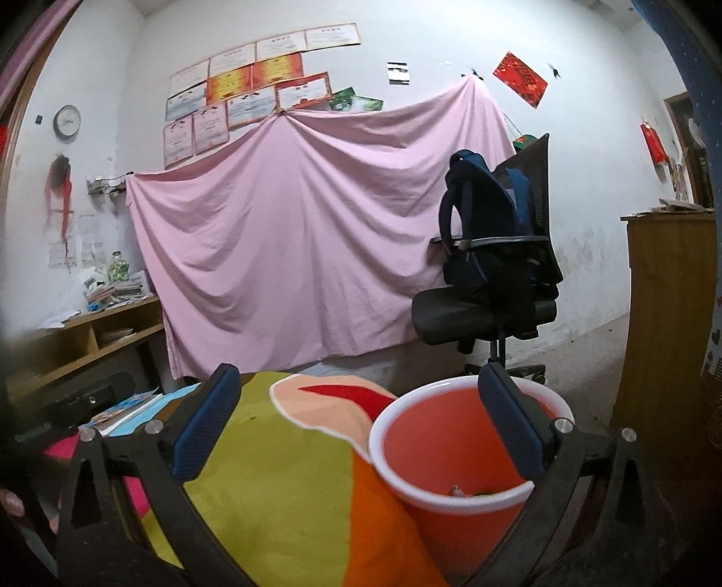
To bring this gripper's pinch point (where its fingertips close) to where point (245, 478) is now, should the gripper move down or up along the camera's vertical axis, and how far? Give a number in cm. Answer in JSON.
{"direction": "down", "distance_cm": 16.3}

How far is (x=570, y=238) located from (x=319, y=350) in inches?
57.86

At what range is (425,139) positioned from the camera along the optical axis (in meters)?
1.11

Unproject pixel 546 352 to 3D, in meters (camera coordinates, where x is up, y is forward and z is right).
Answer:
(-0.358, 1.230, 1.050)

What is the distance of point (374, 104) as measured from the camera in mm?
1100

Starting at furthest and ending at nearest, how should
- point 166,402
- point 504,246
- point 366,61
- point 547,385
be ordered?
point 366,61
point 547,385
point 504,246
point 166,402

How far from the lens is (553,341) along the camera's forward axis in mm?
1251

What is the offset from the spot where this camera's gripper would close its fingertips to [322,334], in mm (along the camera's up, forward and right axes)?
(-175, 1090, -145)

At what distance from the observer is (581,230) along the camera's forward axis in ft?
3.88

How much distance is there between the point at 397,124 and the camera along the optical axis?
3.564ft

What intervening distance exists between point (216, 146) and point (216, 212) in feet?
1.16

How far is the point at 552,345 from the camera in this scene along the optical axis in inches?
49.37

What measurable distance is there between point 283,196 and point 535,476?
122.9 cm

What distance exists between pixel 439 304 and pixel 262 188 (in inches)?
34.59

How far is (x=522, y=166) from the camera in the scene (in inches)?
28.97

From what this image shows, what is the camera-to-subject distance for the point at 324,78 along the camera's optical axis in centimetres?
107.7

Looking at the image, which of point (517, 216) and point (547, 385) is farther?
point (547, 385)

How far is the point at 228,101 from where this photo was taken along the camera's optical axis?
42.65 inches

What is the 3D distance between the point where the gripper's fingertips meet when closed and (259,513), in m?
0.19

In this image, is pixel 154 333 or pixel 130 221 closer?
pixel 154 333

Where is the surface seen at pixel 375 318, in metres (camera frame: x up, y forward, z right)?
(-0.133, 1.186, 0.088)

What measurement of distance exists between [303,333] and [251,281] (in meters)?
0.32

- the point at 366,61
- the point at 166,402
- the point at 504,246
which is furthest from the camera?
the point at 366,61

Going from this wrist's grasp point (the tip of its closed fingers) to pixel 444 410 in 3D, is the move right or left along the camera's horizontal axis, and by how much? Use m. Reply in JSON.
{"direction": "right", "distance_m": 0.149}

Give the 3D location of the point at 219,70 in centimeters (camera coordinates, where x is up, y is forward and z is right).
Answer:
(121.4, 105.2, -75.9)

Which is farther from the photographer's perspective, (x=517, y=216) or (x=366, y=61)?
(x=366, y=61)

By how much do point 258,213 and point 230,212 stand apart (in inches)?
5.35
